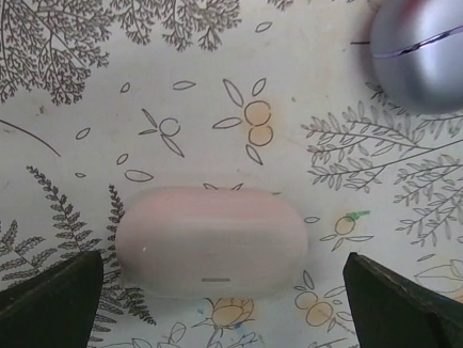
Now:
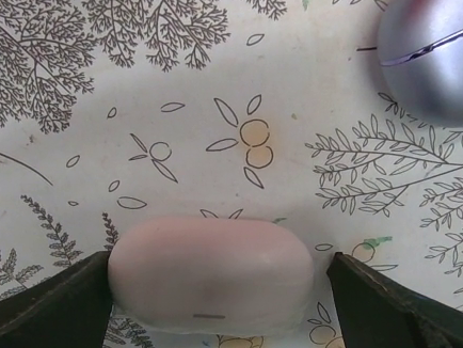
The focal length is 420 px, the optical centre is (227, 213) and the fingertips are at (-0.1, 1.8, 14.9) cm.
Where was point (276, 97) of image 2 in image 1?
[279, 81]
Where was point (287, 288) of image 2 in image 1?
[285, 260]
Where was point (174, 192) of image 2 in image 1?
[180, 166]
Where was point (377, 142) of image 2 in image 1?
[362, 126]
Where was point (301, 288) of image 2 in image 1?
[296, 260]
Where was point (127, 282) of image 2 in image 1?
[134, 252]
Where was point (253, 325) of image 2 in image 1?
[252, 294]
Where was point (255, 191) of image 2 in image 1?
[255, 167]
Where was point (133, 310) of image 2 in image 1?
[140, 278]
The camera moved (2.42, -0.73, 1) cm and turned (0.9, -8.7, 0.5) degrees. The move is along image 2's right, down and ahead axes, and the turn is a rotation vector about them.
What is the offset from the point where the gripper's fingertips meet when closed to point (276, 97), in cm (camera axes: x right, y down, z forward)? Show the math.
Match in image 1: (279, 81)
Lens distortion: small
Without the rotation = (279, 81) rotated by (-0.9, 8.7, -0.5) degrees = (344, 84)
Parallax in x = 344 - 276 = 68 px
Pixels from centre = 344 - 227 = 117 px
Depth = (focal length * move right - pixels from centre * move ahead) / parallax = (420 * 2.42 - 117 * 1) / 68 = (1016.4 - 117) / 68 = 899.4 / 68 = 13.2 cm
Right of the camera = (x - centre x) * depth / focal length = (276 - 227) * 13.2 / 420 = 1.5 cm
Down from the camera = (y - centre y) * depth / focal length = (97 - 213) * 13.2 / 420 = -3.6 cm
Offset = (right, down, depth) - fingertips = (1.5, -3.6, 13.2) - (-0.1, 1.8, 14.9) = (1.6, -5.4, -1.7) cm
Between the fingers? no
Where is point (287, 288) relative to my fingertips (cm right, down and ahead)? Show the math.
Match in image 1: (285, 260)
Lens distortion: small
Without the rotation = (285, 260) rotated by (-0.9, 8.7, -0.5) degrees = (353, 268)
Parallax in x = 353 - 287 = 66 px
Pixels from centre = 353 - 227 = 126 px
Depth = (focal length * move right - pixels from centre * move ahead) / parallax = (420 * 2.42 - 126 * 1) / 66 = (1016.4 - 126) / 66 = 890.4 / 66 = 13.5 cm
Right of the camera = (x - centre x) * depth / focal length = (287 - 227) * 13.5 / 420 = 1.9 cm
Down from the camera = (y - centre y) * depth / focal length = (288 - 213) * 13.5 / 420 = 2.4 cm
Offset = (right, down, depth) - fingertips = (1.9, 2.4, 13.5) - (-0.1, 1.8, 14.9) = (2.0, 0.6, -1.4) cm
Between the fingers? maybe
